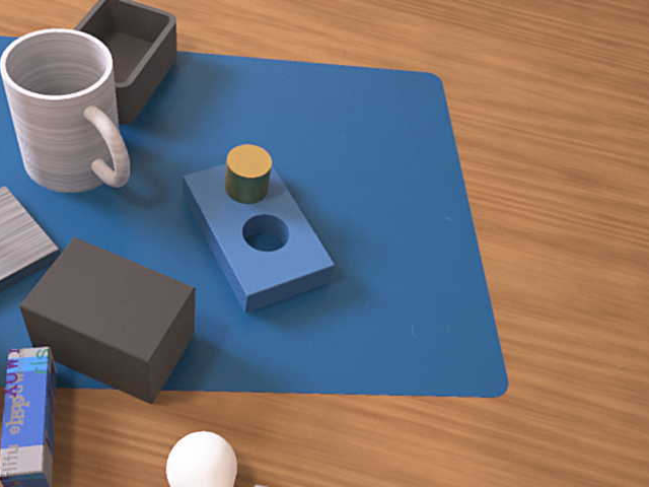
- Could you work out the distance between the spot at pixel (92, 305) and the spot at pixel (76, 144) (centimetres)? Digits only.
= 13
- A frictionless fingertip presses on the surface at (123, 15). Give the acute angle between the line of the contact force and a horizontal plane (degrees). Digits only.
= 0
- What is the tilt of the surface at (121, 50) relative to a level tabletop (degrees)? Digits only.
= 0
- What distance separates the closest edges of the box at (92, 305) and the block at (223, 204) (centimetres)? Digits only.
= 4
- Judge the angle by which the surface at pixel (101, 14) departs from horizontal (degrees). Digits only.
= 90
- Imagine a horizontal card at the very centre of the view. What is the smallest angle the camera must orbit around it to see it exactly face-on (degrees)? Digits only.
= 38
